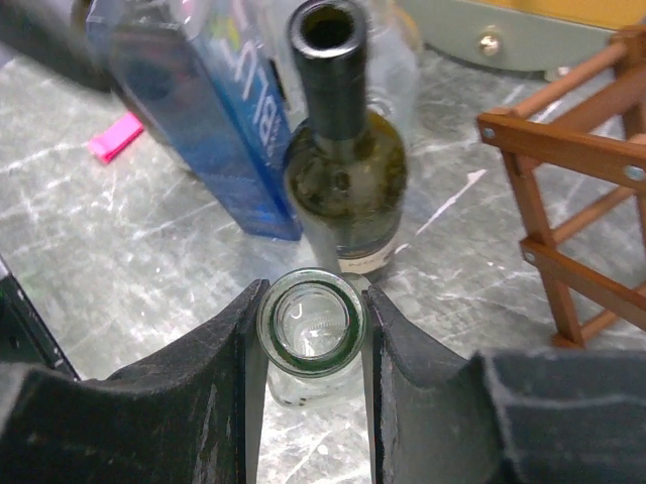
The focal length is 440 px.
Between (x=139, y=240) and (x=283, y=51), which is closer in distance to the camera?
(x=283, y=51)

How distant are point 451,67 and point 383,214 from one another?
0.315 meters

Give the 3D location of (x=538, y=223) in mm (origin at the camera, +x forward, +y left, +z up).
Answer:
(307, -154, 13)

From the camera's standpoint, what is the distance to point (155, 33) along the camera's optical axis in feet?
0.597

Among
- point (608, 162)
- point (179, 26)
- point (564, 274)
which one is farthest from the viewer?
point (564, 274)

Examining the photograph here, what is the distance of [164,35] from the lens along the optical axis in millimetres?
183

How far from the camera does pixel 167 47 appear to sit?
18.8cm

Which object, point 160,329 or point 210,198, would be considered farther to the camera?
point 210,198

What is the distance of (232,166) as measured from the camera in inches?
11.50

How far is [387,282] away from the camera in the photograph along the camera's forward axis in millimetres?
416

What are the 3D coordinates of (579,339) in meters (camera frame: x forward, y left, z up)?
(0.358, -0.215, -0.082)

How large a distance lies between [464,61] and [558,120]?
0.785ft

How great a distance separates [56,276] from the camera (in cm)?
45.4

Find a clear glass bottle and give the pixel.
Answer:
(313, 325)

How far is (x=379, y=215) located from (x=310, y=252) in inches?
7.58

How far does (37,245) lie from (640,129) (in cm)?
56.1

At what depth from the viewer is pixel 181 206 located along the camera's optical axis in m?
0.464

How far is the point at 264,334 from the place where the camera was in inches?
4.75

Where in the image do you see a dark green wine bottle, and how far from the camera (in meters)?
(343, 171), 0.225 meters
